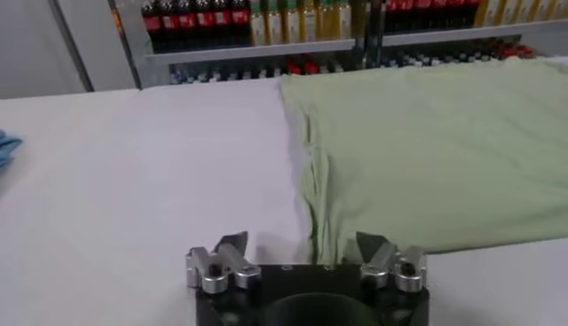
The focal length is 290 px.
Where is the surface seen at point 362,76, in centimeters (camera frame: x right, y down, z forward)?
(15.7, -18.3, 58.7)

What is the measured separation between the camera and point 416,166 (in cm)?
33.3

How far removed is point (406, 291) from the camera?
0.164 m

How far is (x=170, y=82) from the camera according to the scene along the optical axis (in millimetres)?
1385

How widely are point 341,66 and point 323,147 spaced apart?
3.751 feet

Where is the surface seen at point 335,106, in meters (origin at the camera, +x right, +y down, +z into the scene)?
(0.083, -0.099, 0.477)

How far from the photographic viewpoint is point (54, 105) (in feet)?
1.845

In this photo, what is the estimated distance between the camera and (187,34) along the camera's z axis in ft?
3.939

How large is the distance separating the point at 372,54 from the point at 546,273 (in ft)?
3.671

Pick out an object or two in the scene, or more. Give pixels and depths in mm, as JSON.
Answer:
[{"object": "shirt", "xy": [427, 151], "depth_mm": 358}]

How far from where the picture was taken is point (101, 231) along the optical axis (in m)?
0.278

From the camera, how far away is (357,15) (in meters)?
1.171

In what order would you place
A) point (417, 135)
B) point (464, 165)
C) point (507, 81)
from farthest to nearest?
point (507, 81)
point (417, 135)
point (464, 165)

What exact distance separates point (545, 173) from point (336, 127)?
0.240 m

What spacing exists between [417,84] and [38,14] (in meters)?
2.055

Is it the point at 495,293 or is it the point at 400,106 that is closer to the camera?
the point at 495,293

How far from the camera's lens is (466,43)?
1465 millimetres

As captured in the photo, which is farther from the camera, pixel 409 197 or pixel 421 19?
pixel 421 19
